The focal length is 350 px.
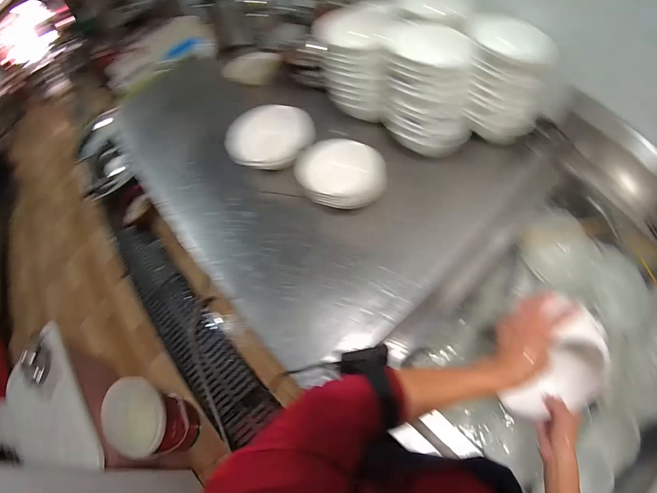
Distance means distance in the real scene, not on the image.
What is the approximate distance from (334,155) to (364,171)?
67mm

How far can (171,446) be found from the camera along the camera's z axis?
1038 mm

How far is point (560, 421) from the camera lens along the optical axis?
37.4 centimetres

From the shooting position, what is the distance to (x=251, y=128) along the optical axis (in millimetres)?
777

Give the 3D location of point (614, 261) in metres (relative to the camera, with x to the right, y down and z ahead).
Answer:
(0.580, 0.009, 0.529)

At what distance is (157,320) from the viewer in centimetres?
162.2

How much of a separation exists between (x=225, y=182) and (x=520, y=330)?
75.1cm

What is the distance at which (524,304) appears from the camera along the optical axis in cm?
41.1

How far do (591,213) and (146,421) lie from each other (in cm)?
144.1

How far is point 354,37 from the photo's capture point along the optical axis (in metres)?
0.652

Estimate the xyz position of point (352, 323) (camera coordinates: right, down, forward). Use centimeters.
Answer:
(4.0, 13.0, 57.7)

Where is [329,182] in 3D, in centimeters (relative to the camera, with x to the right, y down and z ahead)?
(0.1, -12.3, 65.8)

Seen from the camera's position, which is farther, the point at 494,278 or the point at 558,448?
the point at 494,278

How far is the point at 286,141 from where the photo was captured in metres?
0.750

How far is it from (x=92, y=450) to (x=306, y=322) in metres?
0.994

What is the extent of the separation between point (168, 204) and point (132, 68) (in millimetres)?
1629

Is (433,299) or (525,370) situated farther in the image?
(433,299)

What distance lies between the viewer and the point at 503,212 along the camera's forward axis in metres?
0.596

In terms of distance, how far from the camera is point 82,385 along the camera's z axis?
50.42 inches

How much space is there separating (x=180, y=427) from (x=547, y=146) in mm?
1481

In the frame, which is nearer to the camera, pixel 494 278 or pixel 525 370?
pixel 525 370
